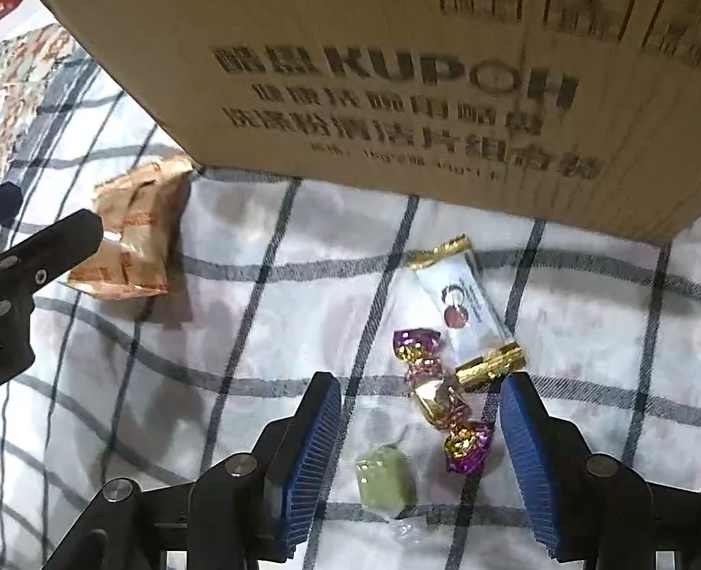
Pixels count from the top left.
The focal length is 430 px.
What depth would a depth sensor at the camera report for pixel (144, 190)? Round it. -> 8 in.
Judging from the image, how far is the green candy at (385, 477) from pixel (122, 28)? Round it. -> 7 in.
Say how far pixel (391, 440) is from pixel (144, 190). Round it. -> 7 in.
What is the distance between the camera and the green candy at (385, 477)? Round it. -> 6 in.
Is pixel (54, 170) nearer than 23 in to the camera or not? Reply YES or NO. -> YES.
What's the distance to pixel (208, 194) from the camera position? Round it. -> 9 in.
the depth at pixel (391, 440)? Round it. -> 6 in.
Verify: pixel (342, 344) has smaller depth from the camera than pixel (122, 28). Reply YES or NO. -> NO.
